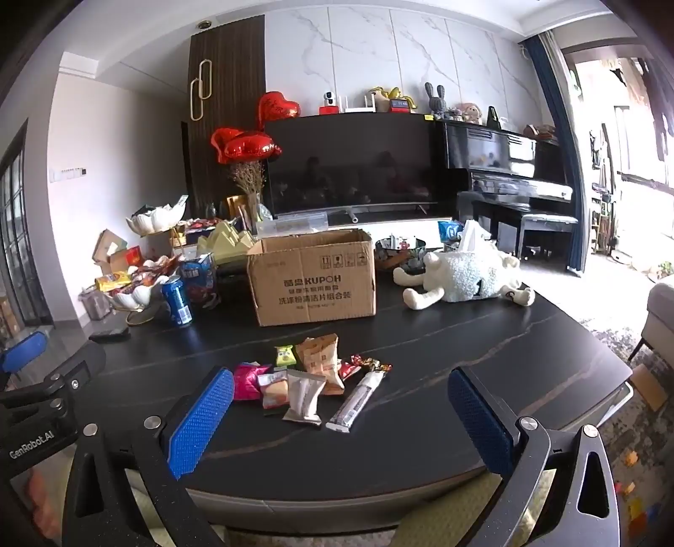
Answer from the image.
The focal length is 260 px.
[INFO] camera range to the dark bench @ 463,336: 421 mm
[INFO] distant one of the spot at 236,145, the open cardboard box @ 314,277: the spot at 236,145
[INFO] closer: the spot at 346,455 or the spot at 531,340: the spot at 346,455
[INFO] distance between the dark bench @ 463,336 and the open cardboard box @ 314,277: 286 mm
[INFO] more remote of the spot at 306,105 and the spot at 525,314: the spot at 306,105
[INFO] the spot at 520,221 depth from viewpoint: 1419 mm
